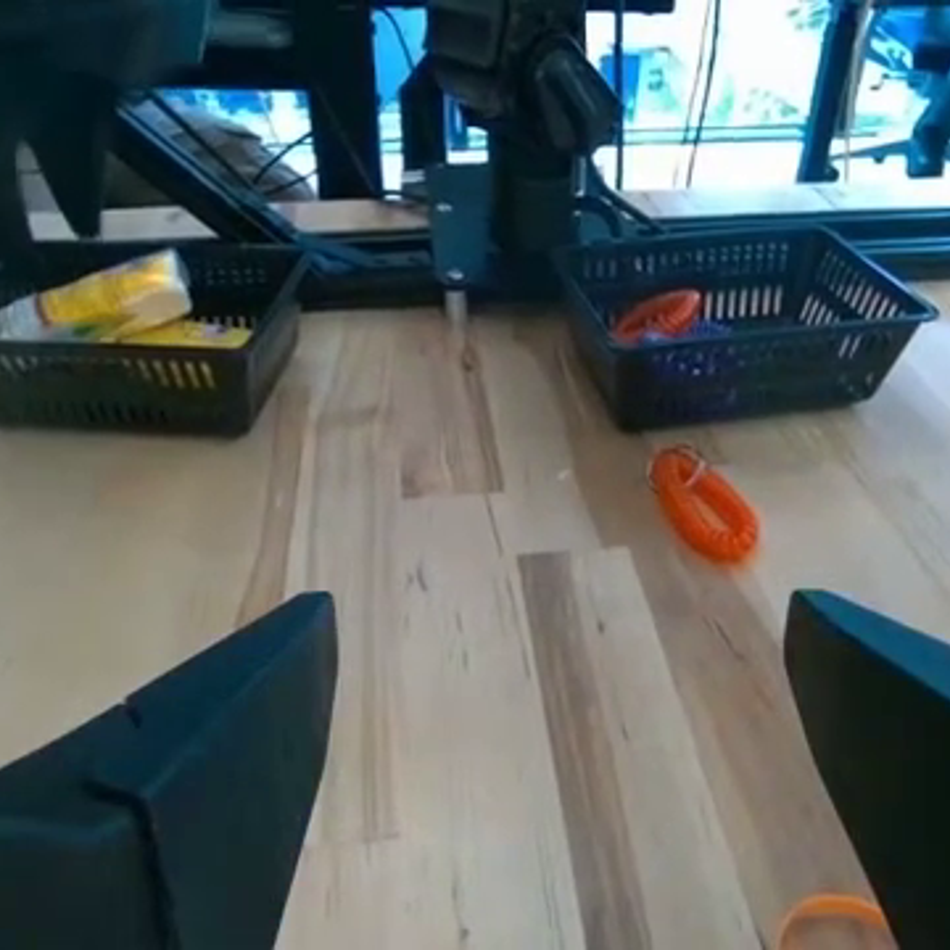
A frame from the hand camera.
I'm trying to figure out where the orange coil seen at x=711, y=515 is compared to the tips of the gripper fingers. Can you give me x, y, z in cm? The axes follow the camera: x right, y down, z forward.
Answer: [7.6, -0.1, 24.0]
